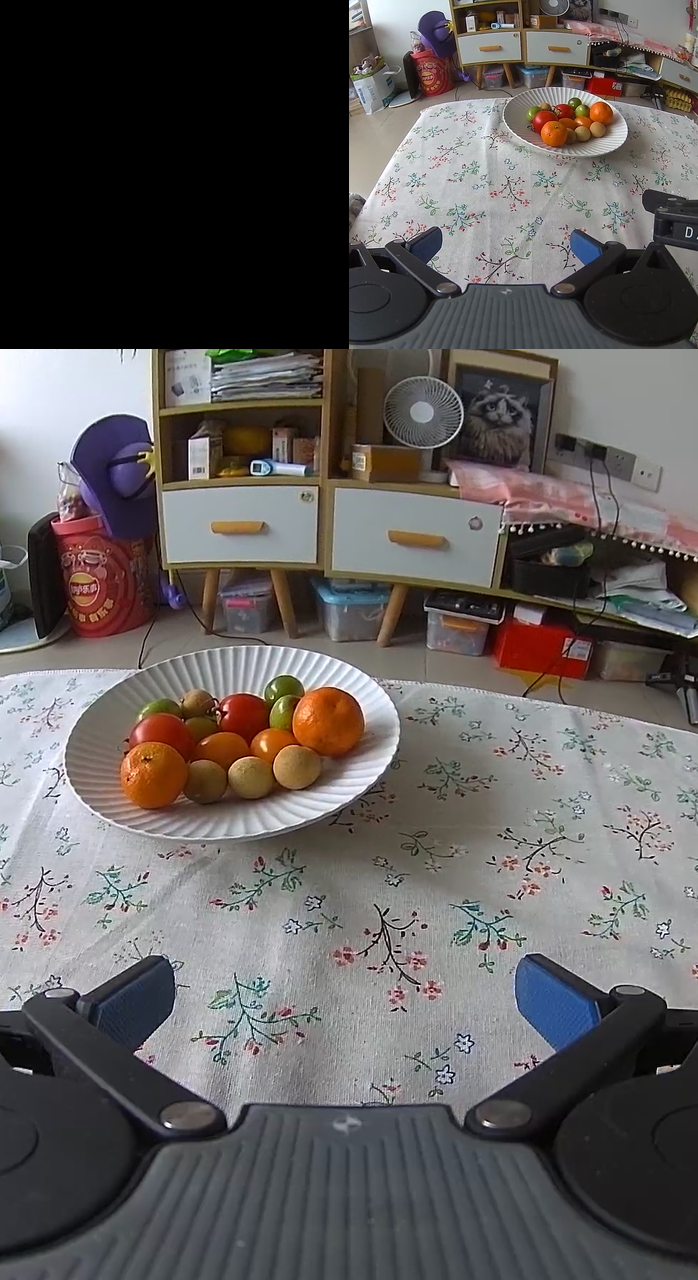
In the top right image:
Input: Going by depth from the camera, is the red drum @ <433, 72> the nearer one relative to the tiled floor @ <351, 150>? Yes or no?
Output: No.
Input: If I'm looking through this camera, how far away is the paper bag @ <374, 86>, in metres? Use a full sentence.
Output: The paper bag @ <374, 86> has a depth from the camera of 1.008 metres.
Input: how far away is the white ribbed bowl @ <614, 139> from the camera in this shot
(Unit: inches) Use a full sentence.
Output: Seen from the camera, the white ribbed bowl @ <614, 139> lies at a depth of 11.0 inches.
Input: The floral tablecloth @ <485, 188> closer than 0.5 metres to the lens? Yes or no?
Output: Yes.
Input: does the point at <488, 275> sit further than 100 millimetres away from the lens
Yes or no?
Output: Yes.
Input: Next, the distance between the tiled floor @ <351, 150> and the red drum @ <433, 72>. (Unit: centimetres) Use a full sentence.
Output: The actual distance between the tiled floor @ <351, 150> and the red drum @ <433, 72> is close to 72.4 centimetres.
